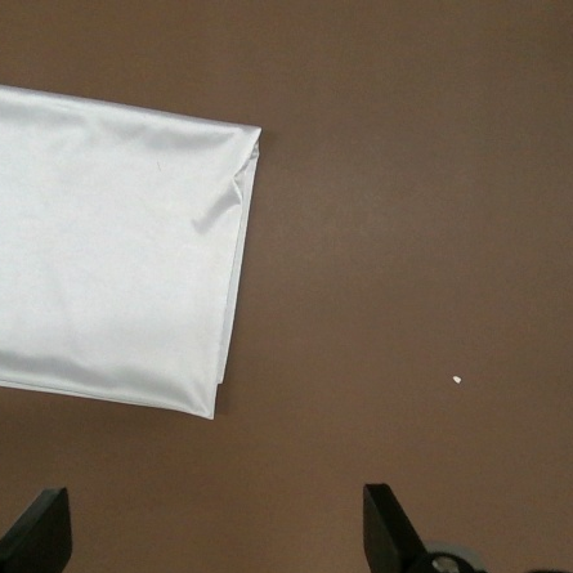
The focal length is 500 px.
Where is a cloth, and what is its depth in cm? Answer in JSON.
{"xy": [37, 241], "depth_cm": 59.2}
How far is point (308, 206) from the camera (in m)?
0.598
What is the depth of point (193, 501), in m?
0.629
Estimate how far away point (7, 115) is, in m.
0.575
